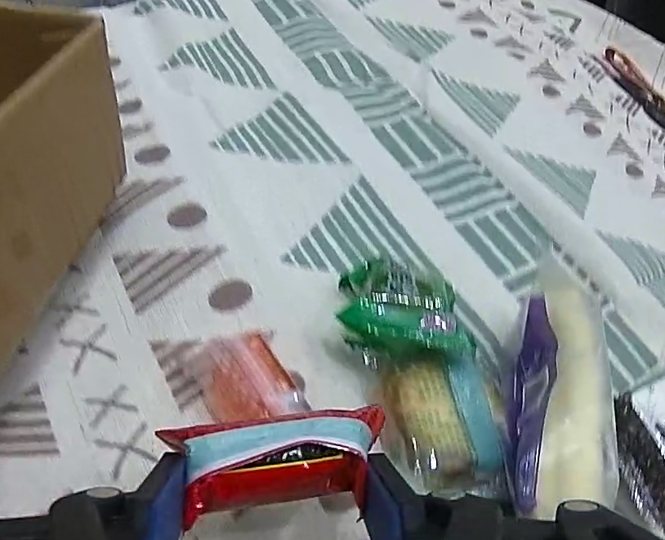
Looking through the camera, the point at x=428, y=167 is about 34 centimetres away.
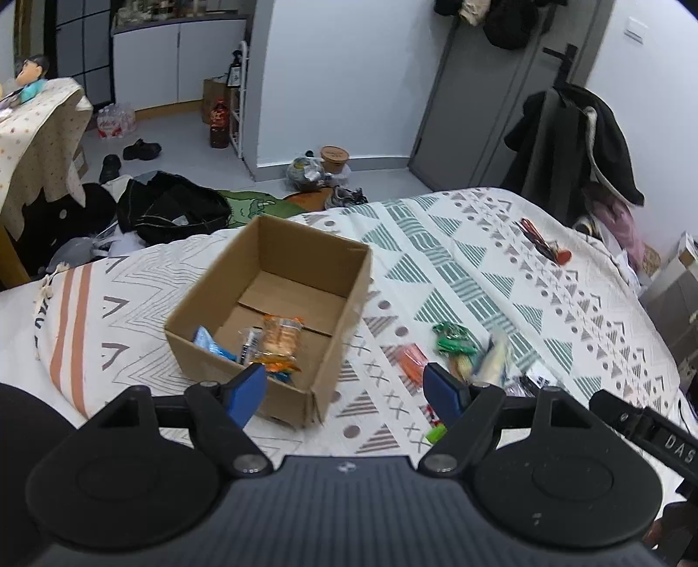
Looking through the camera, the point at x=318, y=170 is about 135 centimetres away.
